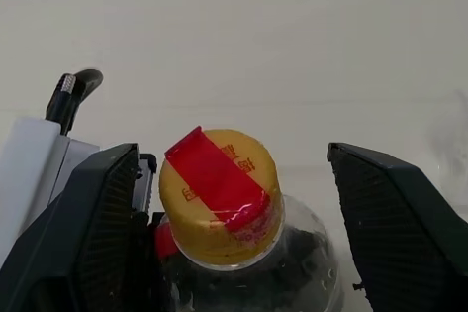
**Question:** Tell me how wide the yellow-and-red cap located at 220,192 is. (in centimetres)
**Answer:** 2.9 cm

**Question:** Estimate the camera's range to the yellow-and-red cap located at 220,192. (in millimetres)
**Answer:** 90 mm

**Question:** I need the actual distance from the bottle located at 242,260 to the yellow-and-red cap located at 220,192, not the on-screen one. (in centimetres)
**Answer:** 2.2 cm

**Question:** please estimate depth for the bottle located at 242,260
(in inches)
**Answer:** 3.9 in

